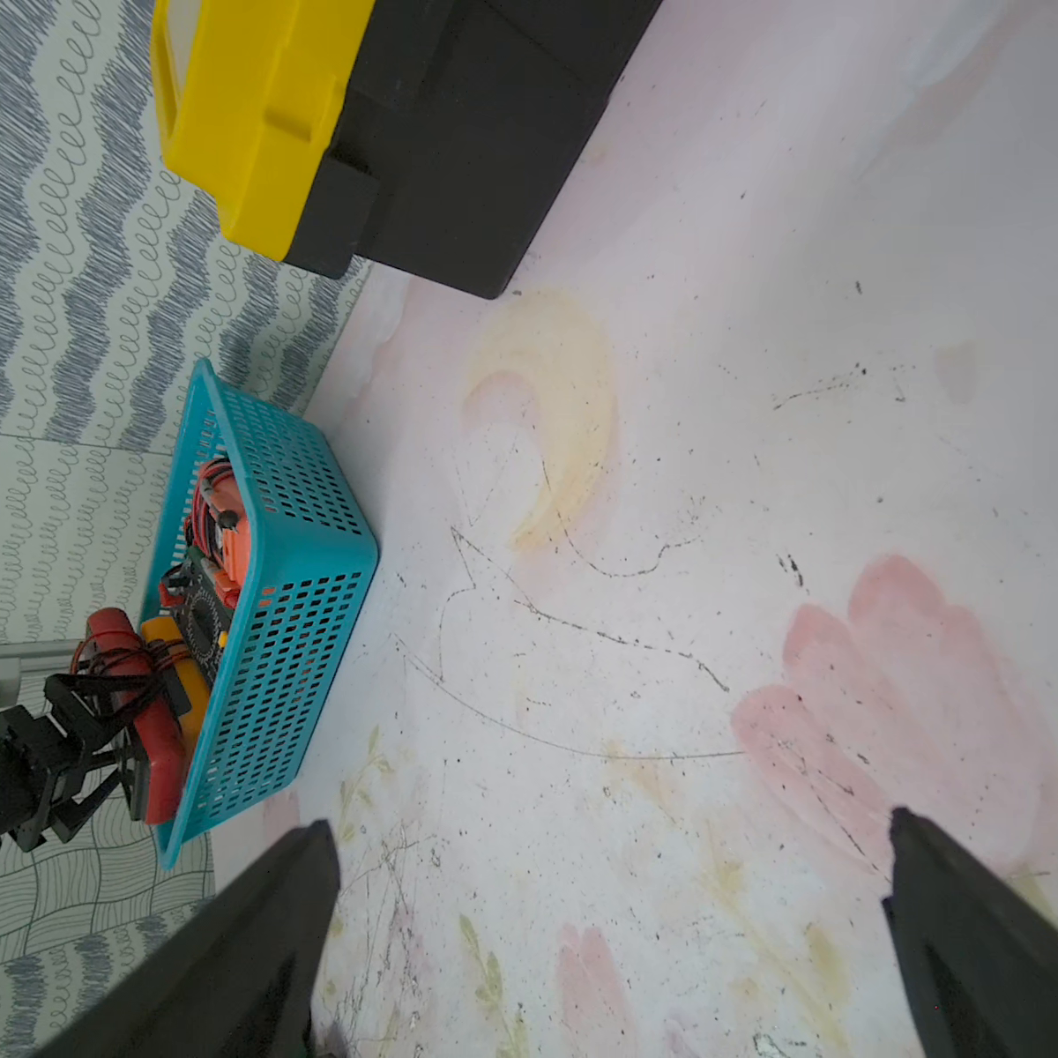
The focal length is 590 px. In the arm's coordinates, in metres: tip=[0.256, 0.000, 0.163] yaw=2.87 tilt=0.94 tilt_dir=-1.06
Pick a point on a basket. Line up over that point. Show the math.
Basket: at (312, 538)
Going straight down, the gripper lands at: (912, 728)
Error right in the picture: about -0.379 m
Error up in the picture: about 0.082 m
Picture right, in the arm's axes = (cos(yaw), sin(yaw)) = (cos(2.87), sin(2.87)) = (-0.963, 0.268)
Picture up, in the arm's axes = (-sin(yaw), cos(yaw)) = (-0.268, -0.963)
Move = error right * picture right + error up * picture up = -0.379 * (-0.963, 0.268) + 0.082 * (-0.268, -0.963) = (0.343, -0.181) m
Target = tip + move = (0.256, 0.000) + (0.343, -0.181) = (0.599, -0.181) m
Distance to move = sqrt(0.343^2 + (-0.181)^2) = 0.388 m
Lined up before moving (within 0.02 m)? 0.388 >= 0.02, so no
